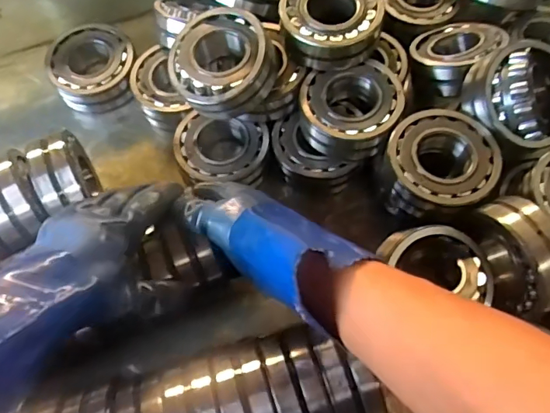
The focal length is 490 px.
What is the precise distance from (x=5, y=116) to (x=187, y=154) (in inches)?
10.83

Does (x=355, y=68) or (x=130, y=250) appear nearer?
(x=130, y=250)

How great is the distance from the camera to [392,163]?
0.513 meters

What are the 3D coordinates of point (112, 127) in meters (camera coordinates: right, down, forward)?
(-0.223, -0.108, 0.667)

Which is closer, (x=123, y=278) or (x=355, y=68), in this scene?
(x=123, y=278)

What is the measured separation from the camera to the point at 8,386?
0.330m

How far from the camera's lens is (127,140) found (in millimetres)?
656

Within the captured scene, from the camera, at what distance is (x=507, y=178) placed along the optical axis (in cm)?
55.8

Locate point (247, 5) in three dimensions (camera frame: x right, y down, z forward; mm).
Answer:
(-38, -276, 670)

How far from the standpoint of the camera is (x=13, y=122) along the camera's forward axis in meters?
0.657

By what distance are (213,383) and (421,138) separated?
0.325 meters

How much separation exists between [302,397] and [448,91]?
1.396 feet

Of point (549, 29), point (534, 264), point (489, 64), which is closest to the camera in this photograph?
point (534, 264)

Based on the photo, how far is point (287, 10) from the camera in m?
0.551

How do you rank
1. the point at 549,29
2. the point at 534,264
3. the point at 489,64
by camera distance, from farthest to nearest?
the point at 549,29 > the point at 489,64 > the point at 534,264

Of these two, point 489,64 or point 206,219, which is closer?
point 206,219

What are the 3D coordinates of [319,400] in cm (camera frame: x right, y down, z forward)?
(3.6, 15.8, 39.6)

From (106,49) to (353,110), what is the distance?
341mm

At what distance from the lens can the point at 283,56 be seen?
0.581m

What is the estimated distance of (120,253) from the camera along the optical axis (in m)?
0.407

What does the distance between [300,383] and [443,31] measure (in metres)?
0.499

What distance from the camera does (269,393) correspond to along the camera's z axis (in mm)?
396

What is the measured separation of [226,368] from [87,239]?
0.157 m
